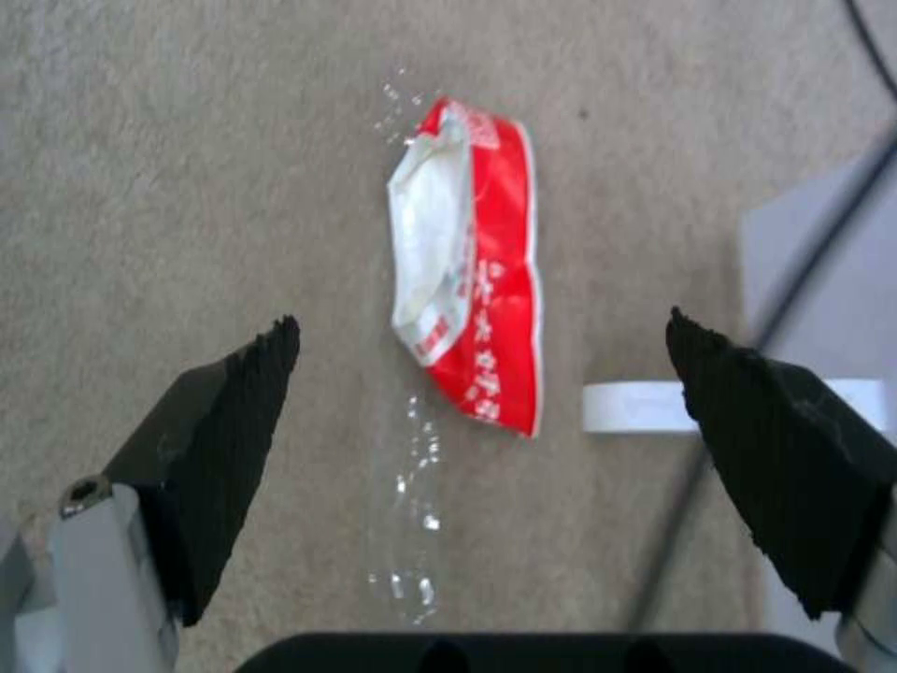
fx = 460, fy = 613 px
the red-white snack bag est. width (inches) = 4
the red-white snack bag depth (from camera) (inches) = 11
